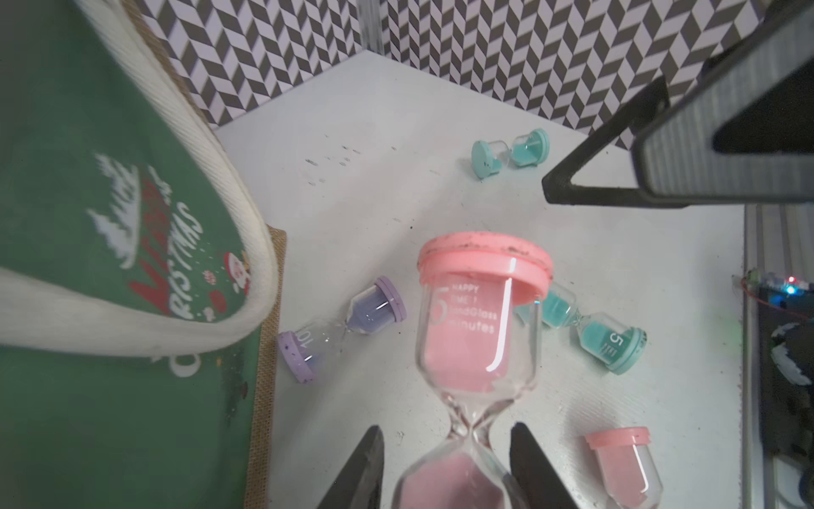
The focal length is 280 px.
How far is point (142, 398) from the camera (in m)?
0.123
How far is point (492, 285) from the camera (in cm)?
8.3
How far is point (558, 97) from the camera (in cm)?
53.6
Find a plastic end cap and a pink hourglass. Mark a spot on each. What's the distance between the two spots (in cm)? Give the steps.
Plastic end cap: at (484, 163), depth ≈ 38.9 cm
Pink hourglass: at (484, 272), depth ≈ 8.2 cm
Gap in the image plane ≈ 14.9 cm
Depth gap = 38.9 − 8.2 = 30.7 cm
Straight-line distance = √(gap in the image plane² + depth gap²) = √(14.9² + 30.7²) = 34.1 cm
